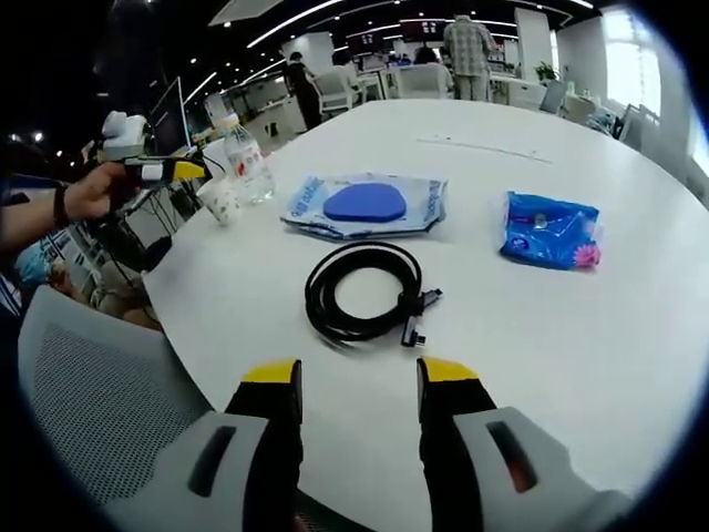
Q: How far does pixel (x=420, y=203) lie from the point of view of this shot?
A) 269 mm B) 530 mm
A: A) 269 mm
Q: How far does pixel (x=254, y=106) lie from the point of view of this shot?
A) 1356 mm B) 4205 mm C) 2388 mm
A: B) 4205 mm
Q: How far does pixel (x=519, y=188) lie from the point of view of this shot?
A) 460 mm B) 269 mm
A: B) 269 mm
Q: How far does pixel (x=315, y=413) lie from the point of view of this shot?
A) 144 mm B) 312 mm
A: A) 144 mm
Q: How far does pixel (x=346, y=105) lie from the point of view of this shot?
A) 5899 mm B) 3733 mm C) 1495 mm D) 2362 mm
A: D) 2362 mm
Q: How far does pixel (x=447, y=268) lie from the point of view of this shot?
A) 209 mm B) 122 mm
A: A) 209 mm
